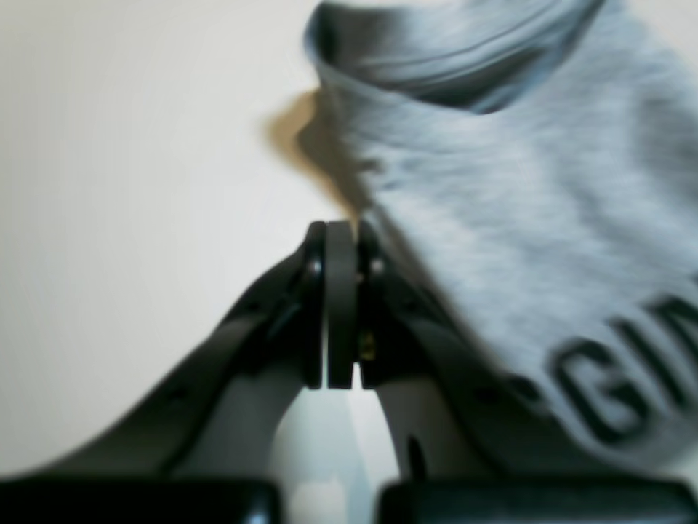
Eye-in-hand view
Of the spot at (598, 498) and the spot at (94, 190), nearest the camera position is the spot at (598, 498).
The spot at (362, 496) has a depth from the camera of 14.9 cm.
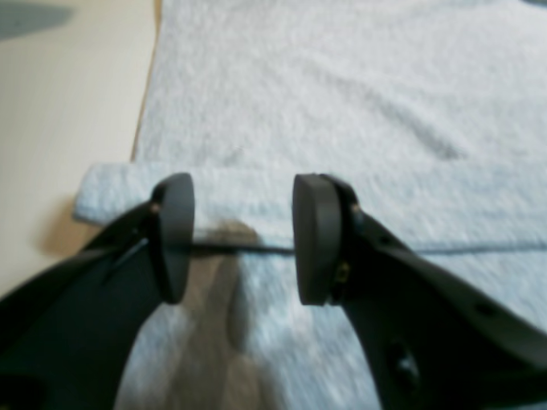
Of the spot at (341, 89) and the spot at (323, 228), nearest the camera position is the spot at (323, 228).
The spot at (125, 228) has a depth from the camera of 8.2 cm.
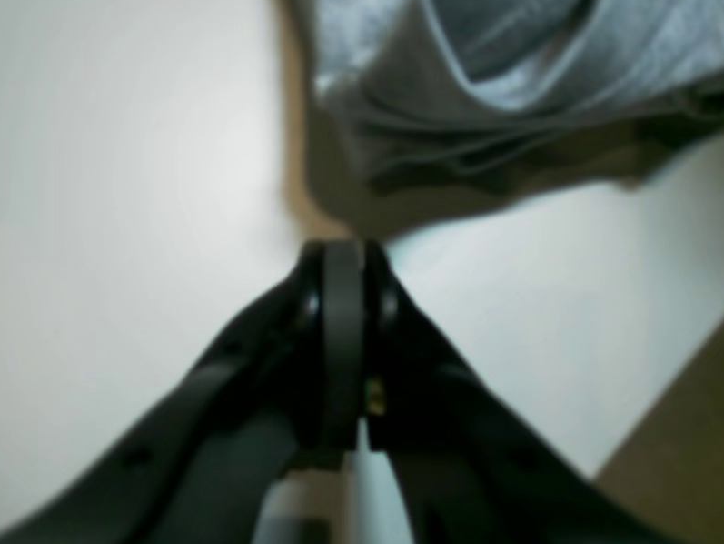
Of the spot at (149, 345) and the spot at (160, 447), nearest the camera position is the spot at (160, 447).
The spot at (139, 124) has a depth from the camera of 12.6 cm.
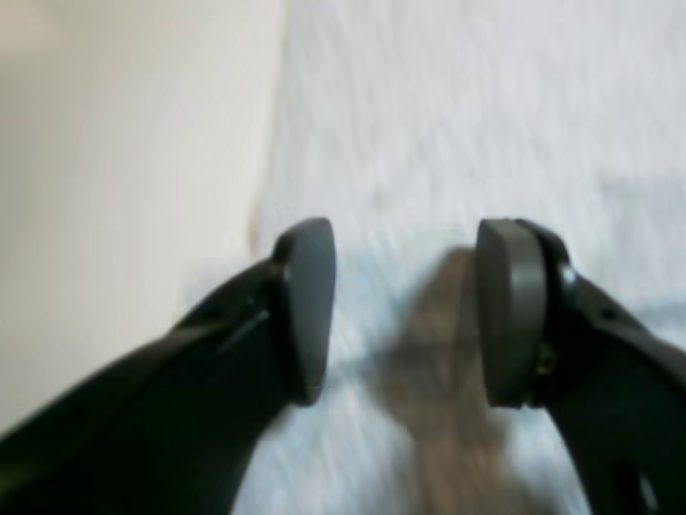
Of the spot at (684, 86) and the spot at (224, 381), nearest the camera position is the spot at (224, 381).
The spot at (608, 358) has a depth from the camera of 6.8 cm.
